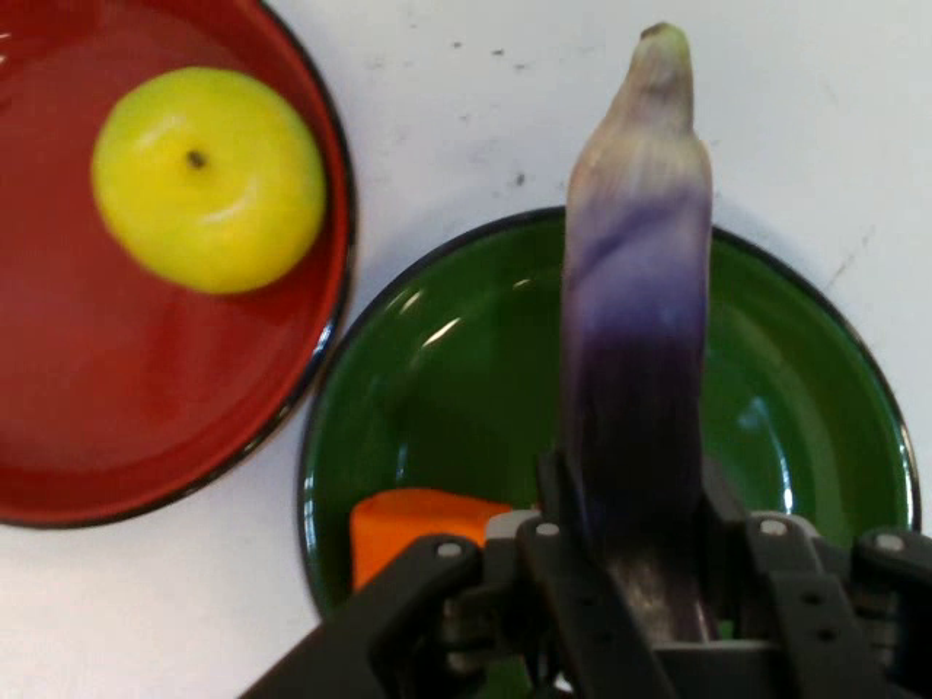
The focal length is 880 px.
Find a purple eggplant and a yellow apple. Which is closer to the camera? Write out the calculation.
Purple eggplant: at (638, 313), depth ≈ 15.2 cm
Yellow apple: at (207, 178), depth ≈ 31.3 cm
Compare the depths: 15.2 < 31.3
Answer: purple eggplant
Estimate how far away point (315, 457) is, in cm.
34.0
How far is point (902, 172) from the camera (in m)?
0.351
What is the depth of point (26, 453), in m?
0.380
